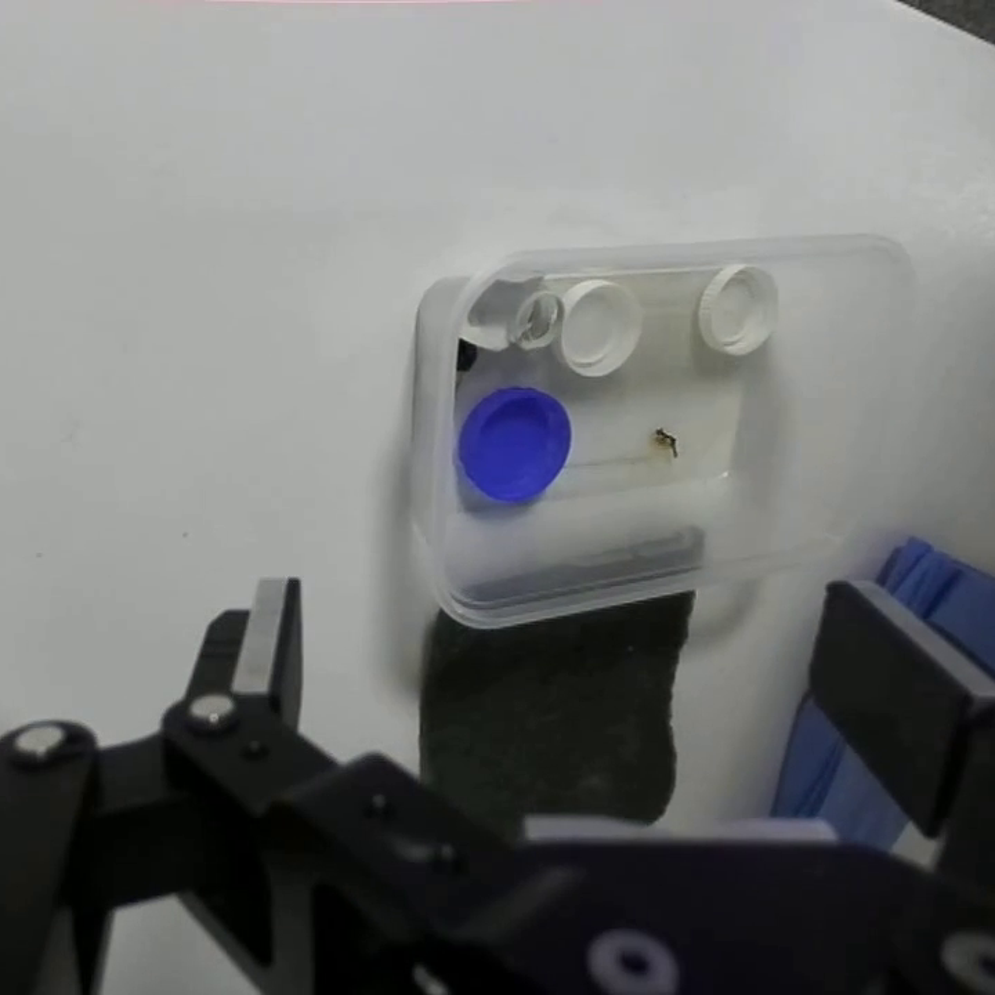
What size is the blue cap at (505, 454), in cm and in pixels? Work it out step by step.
Actual size ≈ 4.1 cm
Edge pixels: (477, 492), (551, 394)
Size in pixels = √((551 - 477)² + (492 - 394)²) = 123 px
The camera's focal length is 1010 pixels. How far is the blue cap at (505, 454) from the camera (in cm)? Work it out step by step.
Depth = focal length · actual size / size in pixels = 1010 · 4.1 / 123 = 33.7 cm
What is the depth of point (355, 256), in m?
0.300
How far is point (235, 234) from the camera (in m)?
0.284
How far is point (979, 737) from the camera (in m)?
0.125
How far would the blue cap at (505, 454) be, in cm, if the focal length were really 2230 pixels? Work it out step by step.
Depth = focal length · actual size / size in pixels = 2230 · 4.1 / 123 = 74.3 cm
